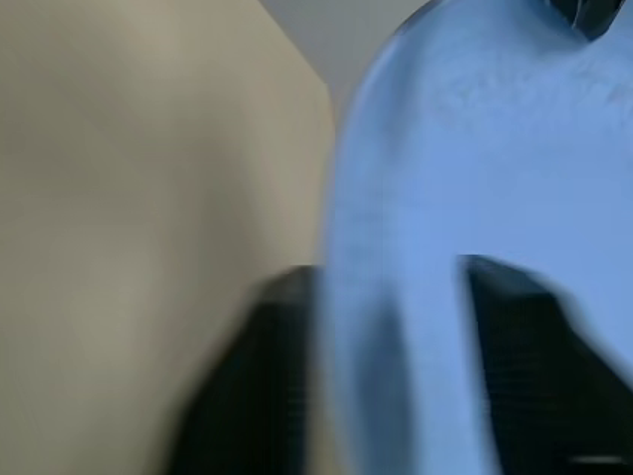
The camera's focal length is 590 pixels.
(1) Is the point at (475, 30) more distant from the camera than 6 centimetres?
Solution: yes
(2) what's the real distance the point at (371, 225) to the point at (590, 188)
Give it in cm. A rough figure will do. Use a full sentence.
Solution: From the point at (371, 225) to the point at (590, 188) it is 8 centimetres.
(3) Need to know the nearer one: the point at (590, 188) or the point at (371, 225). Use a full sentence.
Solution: Out of the point at (590, 188) and the point at (371, 225), closest to the camera is the point at (371, 225).
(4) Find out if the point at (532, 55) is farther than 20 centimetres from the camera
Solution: no
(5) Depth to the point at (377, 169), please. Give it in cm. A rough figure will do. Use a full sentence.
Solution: The camera is separated from the point at (377, 169) by 11 centimetres.
